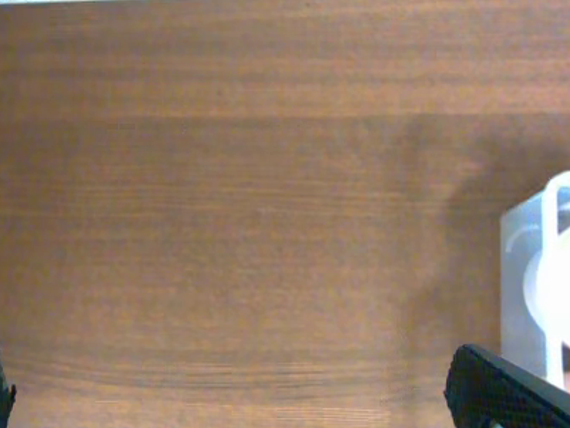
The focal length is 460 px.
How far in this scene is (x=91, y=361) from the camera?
1.386 feet

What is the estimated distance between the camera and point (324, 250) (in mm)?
454

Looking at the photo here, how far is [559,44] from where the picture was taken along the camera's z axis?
0.510 metres

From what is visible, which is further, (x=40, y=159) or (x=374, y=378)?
(x=40, y=159)

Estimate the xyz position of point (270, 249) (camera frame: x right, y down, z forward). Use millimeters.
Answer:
(-15, 35, 453)

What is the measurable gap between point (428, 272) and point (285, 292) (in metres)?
0.137

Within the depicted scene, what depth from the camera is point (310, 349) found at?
1.421ft

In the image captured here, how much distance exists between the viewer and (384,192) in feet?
1.539

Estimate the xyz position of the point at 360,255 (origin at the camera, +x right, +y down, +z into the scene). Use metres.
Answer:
(0.071, 0.039, 0.454)

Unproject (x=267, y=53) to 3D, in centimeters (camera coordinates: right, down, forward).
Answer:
(-2.0, -17.5, 50.1)

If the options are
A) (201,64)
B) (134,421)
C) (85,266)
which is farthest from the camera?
(201,64)

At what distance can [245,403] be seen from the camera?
1.378 ft

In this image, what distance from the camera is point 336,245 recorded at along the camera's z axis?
1.495ft

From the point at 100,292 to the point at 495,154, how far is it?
16.33 inches

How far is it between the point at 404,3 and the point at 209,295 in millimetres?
377

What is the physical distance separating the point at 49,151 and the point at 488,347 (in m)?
0.475

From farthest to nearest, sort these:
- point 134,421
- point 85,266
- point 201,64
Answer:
1. point 201,64
2. point 85,266
3. point 134,421

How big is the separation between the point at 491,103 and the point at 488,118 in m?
0.018

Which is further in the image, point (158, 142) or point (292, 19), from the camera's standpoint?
point (292, 19)

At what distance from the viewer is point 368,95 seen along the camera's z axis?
49.2 centimetres

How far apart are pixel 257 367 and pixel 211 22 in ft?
1.214

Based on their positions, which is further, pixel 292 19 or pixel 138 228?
pixel 292 19

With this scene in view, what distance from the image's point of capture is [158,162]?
1.540 ft
